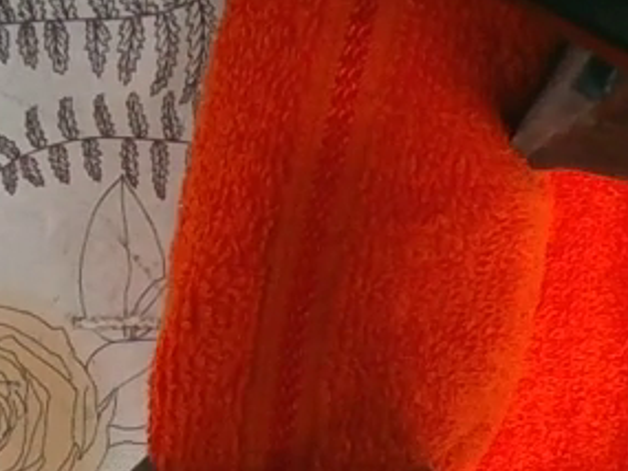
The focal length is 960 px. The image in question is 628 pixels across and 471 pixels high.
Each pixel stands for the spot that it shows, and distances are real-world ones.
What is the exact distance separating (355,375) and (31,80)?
0.066 meters

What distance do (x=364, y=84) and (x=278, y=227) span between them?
21mm

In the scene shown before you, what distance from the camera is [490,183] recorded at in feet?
0.414

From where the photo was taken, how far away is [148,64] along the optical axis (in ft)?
0.491

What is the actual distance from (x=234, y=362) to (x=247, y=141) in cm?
2.8

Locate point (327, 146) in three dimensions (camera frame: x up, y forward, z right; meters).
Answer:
(0.011, 0.122, 0.002)

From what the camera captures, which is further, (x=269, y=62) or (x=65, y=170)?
(x=65, y=170)

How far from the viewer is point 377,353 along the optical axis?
124mm

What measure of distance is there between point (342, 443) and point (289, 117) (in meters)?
0.043

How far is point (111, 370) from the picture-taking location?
152mm

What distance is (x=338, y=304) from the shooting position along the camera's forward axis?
0.402ft

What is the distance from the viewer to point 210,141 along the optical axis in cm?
12.4

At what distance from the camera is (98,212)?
149 mm

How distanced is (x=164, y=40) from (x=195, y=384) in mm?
56

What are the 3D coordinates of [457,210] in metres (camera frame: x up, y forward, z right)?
(0.003, 0.125, 0.018)

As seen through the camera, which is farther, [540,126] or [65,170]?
[65,170]

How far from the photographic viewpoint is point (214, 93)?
12.5cm

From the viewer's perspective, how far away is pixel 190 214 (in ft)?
0.408

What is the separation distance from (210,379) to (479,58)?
0.053m

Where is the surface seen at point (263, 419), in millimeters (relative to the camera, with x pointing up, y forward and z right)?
(-24, 123, -7)
